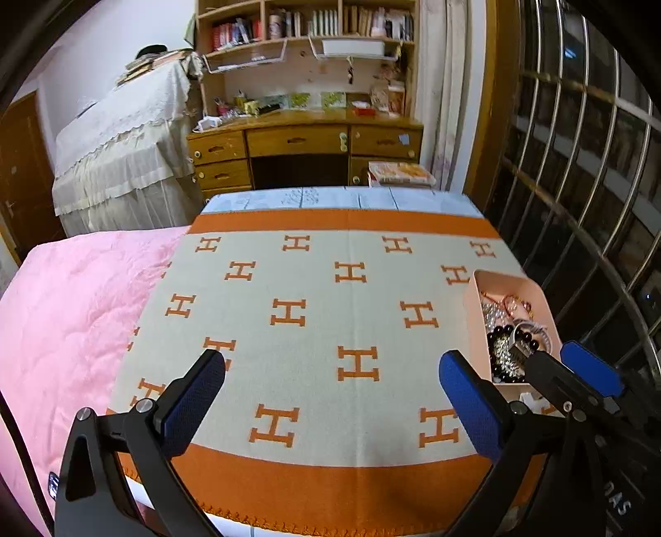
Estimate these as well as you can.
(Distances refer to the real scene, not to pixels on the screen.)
The straight-line distance between pixel column 516, row 311 and pixel column 292, row 117 is 125.9 cm.
Between pixel column 346, row 162 and pixel column 326, row 136, the object deeper in the scene is pixel column 346, row 162.
The actual distance between pixel column 476, row 138 and pixel column 326, row 136 is close to 66.7 cm.
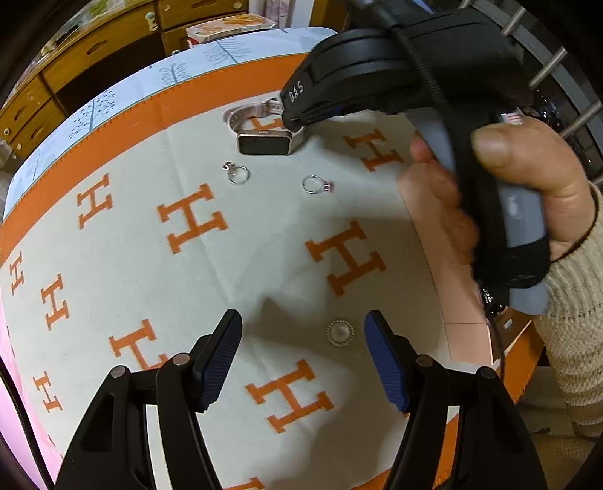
The straight-line distance between pixel column 363, row 313 and pixel column 376, row 354 is 6.6 cm.
Between pixel column 363, row 313 and pixel column 475, row 197, the object deeper in the scene is pixel column 363, row 313.
The actual distance between pixel column 248, row 289 and pixel column 475, row 197 is close to 14.4 cm.
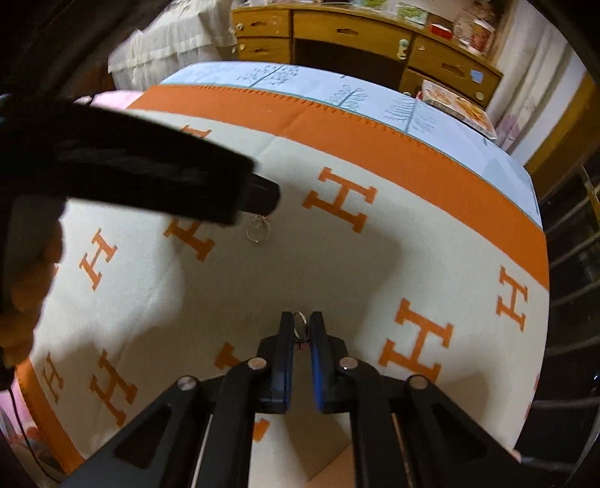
The straight-line distance between pixel column 314, row 168 and pixel column 168, row 255 is 13.9 cm.
Between pixel column 466, row 210 and pixel column 367, row 363, the object deeper in the scene is pixel column 466, row 210.
The actual distance between pixel column 206, row 286 and pixel column 318, row 275 is close to 7.7 cm.
